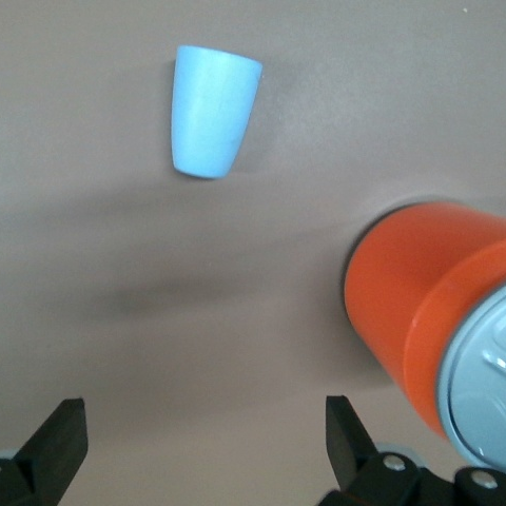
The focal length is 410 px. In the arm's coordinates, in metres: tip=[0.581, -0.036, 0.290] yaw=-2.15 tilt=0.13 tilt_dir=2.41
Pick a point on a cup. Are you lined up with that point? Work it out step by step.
Cup: pixel (213, 111)
Going straight down, the gripper lands at: (225, 244)
Error right in the picture: about -0.007 m
Error up in the picture: about 0.133 m
Picture right, in the arm's axes = (cos(yaw), sin(yaw)) = (cos(-2.15), sin(-2.15)) = (-0.547, -0.837)
Picture up, in the arm's axes = (-sin(yaw), cos(yaw)) = (0.837, -0.547)
Move = error right * picture right + error up * picture up = -0.007 * (-0.547, -0.837) + 0.133 * (0.837, -0.547) = (0.115, -0.067) m
Goal = tip + move = (0.581, -0.036) + (0.115, -0.067) = (0.696, -0.103) m
Distance to move = sqrt(0.115^2 + (-0.067)^2) = 0.133 m
Lined up (within 0.02 m)? 0.133 >= 0.02, so no
